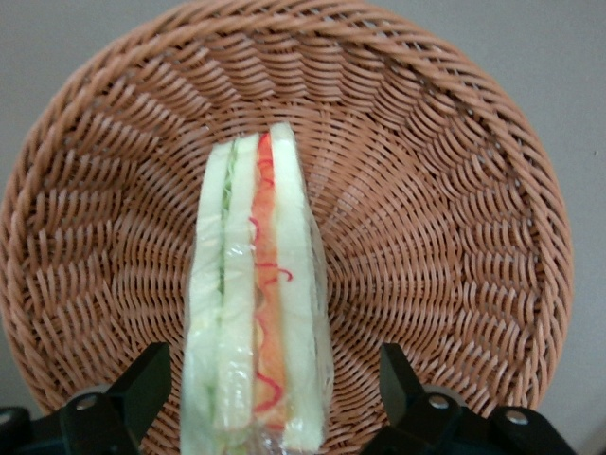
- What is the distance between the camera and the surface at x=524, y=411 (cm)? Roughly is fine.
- About 10 centimetres.
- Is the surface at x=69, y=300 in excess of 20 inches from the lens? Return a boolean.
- False
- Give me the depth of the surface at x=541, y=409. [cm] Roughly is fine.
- The camera is 26 centimetres from the surface at x=541, y=409.
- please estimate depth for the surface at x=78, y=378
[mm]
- Depth: 214 millimetres.
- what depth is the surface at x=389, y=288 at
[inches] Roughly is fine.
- Its depth is about 9 inches.
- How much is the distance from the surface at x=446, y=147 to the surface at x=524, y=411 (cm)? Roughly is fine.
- I get 13 centimetres.
